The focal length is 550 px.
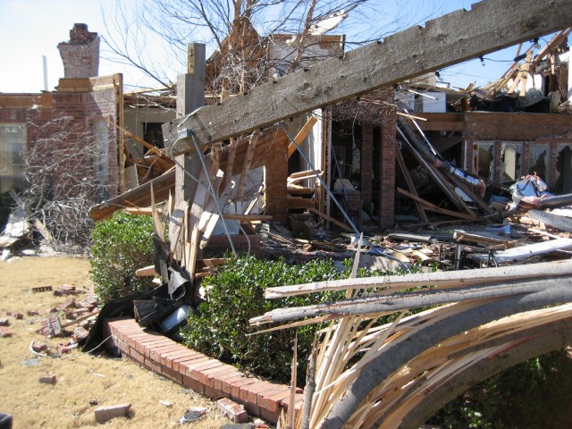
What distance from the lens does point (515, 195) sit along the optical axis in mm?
16156

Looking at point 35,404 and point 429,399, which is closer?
point 429,399

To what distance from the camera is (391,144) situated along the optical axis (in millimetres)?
15195

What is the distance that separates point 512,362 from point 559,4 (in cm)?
261

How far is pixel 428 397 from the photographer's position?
229cm

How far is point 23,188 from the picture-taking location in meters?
13.8

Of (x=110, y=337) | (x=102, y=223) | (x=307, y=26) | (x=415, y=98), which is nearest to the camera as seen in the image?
(x=110, y=337)

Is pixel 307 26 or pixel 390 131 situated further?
pixel 390 131

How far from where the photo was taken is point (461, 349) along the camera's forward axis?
2307 millimetres

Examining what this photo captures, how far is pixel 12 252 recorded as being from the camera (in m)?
11.3

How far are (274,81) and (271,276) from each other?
6.76ft

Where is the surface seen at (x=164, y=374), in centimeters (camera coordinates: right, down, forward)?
(-104, 137, 470)

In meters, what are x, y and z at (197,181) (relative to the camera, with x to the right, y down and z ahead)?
(-1.00, -0.37, 6.20)

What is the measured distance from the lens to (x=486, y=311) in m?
2.01

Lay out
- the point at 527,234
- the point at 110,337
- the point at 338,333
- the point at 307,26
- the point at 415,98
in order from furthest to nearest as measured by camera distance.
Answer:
the point at 415,98
the point at 527,234
the point at 307,26
the point at 110,337
the point at 338,333

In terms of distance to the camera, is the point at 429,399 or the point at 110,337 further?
the point at 110,337

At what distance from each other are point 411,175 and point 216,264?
13134 mm

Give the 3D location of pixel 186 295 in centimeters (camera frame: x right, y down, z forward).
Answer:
(-101, 82, 557)

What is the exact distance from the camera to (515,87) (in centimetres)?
2270

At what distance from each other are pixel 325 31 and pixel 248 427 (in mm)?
9992

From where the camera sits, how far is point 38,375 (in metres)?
4.90

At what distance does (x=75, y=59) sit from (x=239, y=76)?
273 inches

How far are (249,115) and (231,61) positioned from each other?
5.43m
